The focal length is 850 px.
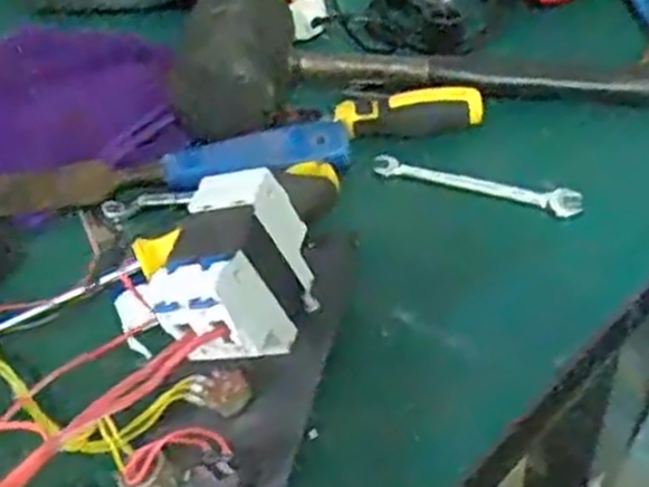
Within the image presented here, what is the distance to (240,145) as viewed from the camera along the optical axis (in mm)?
487

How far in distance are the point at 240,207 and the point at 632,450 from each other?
1.02 meters

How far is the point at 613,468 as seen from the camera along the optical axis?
1.21 m

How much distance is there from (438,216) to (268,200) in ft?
0.41

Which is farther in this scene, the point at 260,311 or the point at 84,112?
the point at 84,112

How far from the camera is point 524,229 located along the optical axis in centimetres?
46.6

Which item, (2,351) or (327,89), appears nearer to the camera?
(2,351)

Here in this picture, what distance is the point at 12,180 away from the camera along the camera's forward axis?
49.3 cm

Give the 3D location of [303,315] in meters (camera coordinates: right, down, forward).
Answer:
(-0.010, 0.033, 0.393)

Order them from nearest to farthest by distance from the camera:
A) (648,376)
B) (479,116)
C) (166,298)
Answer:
(166,298), (479,116), (648,376)

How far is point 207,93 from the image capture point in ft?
1.59

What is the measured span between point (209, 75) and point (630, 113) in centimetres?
24.6

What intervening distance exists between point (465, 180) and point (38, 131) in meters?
0.25

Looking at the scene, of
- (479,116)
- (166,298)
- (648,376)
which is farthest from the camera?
(648,376)

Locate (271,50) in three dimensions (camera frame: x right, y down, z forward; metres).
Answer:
(-0.030, -0.112, 0.501)

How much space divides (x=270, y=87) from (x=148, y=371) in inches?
8.11

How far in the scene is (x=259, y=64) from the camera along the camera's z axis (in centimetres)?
49.1

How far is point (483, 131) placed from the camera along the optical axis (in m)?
0.50

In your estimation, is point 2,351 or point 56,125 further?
point 56,125

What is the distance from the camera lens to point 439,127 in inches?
19.72

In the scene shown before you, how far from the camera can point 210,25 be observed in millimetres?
478

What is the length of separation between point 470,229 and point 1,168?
10.58 inches

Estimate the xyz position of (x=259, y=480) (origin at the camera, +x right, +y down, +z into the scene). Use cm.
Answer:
(-2.5, 9.3, 33.6)
